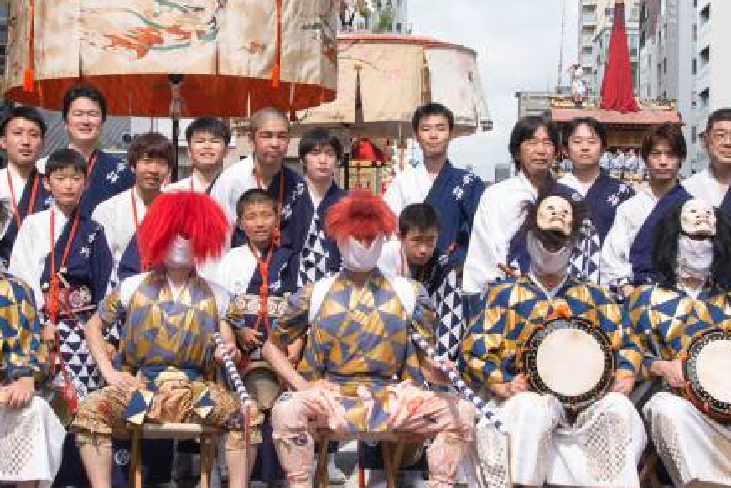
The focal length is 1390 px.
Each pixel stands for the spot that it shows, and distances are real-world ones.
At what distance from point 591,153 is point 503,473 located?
6.24 ft

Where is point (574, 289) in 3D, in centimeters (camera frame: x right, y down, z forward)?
(89, 19, 600)

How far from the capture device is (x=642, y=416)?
5.98 m

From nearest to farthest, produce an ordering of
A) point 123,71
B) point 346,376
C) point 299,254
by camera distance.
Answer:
point 346,376
point 299,254
point 123,71

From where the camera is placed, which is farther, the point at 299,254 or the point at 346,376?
the point at 299,254

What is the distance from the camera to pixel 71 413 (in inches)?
235

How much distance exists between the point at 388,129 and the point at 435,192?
7.57 metres

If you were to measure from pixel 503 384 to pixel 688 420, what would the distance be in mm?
761

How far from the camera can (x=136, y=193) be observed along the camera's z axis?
6660 mm

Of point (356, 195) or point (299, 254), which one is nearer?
point (356, 195)

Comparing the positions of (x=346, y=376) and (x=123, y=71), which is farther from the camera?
(x=123, y=71)

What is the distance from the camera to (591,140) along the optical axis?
6.94 metres

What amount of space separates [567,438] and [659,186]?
166 cm

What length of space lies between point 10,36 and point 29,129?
271 centimetres

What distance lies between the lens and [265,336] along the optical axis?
242 inches

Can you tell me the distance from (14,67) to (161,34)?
1.10 m

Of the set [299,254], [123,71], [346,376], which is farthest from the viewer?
[123,71]

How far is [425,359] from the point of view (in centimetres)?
593

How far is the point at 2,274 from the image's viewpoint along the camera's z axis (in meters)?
5.61

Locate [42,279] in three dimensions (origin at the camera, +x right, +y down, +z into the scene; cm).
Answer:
(-145, 16, 622)

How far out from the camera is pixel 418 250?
20.8 feet

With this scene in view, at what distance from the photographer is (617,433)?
5704mm

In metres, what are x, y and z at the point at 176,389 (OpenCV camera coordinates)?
(-0.77, 0.59, 5.64)
